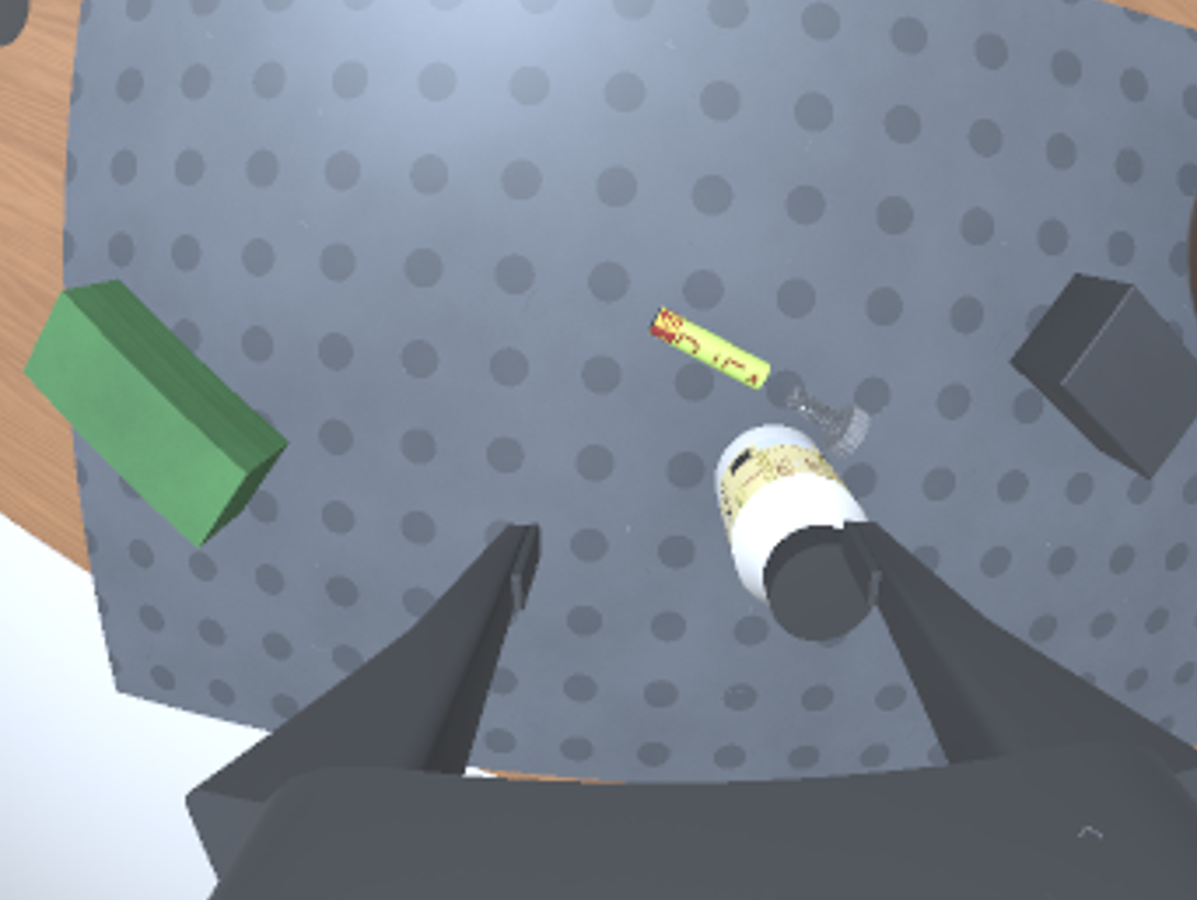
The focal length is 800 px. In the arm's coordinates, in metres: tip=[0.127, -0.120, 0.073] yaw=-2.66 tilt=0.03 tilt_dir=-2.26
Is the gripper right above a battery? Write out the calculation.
Battery: pixel (708, 348)
Going straight down, the gripper lands at: (671, 407)
Gap right in the image ≈ 0.013 m
Gap up in the image ≈ 0.024 m
Image right, in the arm's axes = (cos(yaw), sin(yaw)) = (cos(-2.66), sin(-2.66)) = (-0.886, -0.463)
Image up, in the arm's axes = (-sin(yaw), cos(yaw)) = (0.463, -0.886)
Move = gap right × image right + gap up × image up = 0.013 × (-0.886, -0.463) + 0.024 × (0.463, -0.886) = (0.000, -0.027) m
Target = tip + move = (0.127, -0.120) + (0.000, -0.027) = (0.127, -0.147) m
Distance to move = √(0.000² + (-0.027)²) = 0.027 m
Lined up (within 0.02 m)? 0.027 ≥ 0.02, so no
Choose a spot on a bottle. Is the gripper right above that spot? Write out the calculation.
Bottle: pixel (789, 530)
Going straight down, the gripper lands at: (671, 407)
Gap right in the image ≈ 0.029 m
Gap up in the image ≈ -0.015 m
Image right, in the arm's axes = (cos(yaw), sin(yaw)) = (cos(-2.66), sin(-2.66)) = (-0.886, -0.463)
Image up, in the arm's axes = (-sin(yaw), cos(yaw)) = (0.463, -0.886)
Move = gap right × image right + gap up × image up = 0.029 × (-0.886, -0.463) + (-0.015) × (0.463, -0.886) = (-0.033, 0.000) m
Target = tip + move = (0.127, -0.120) + (-0.033, 0.000) = (0.094, -0.120) m
Distance to move = √((-0.033)² + 0.000²) = 0.033 m
Lined up (within 0.02 m)? 0.033 ≥ 0.02, so no
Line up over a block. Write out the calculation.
Block: pixel (152, 407)
Going straight down, the gripper lands at: (671, 407)
Gap right in the image ≈ -0.186 m
Gap up in the image ≈ 0.009 m
Image right, in the arm's axes = (cos(yaw), sin(yaw)) = (cos(-2.66), sin(-2.66)) = (-0.886, -0.463)
Image up, in the arm's axes = (-sin(yaw), cos(yaw)) = (0.463, -0.886)
Move = gap right × image right + gap up × image up = -0.186 × (-0.886, -0.463) + 0.009 × (0.463, -0.886) = (0.169, 0.078) m
Target = tip + move = (0.127, -0.120) + (0.169, 0.078) = (0.296, -0.042) m
Distance to move = √(0.169² + 0.078²) = 0.186 m
Already lined up (within 0.02 m)? 0.186 ≥ 0.02, so no
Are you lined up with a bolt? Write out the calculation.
Bolt: pixel (834, 421)
Going straight down, the gripper lands at: (671, 407)
Gap right in the image ≈ 0.057 m
Gap up in the image ≈ -0.003 m
Image right, in the arm's axes = (cos(yaw), sin(yaw)) = (cos(-2.66), sin(-2.66)) = (-0.886, -0.463)
Image up, in the arm's axes = (-sin(yaw), cos(yaw)) = (0.463, -0.886)
Move = gap right × image right + gap up × image up = 0.057 × (-0.886, -0.463) + (-0.003) × (0.463, -0.886) = (-0.052, -0.024) m
Target = tip + move = (0.127, -0.120) + (-0.052, -0.024) = (0.075, -0.144) m
Distance to move = √((-0.052)² + (-0.024)²) = 0.057 m
Lined up (within 0.02 m)? 0.057 ≥ 0.02, so no
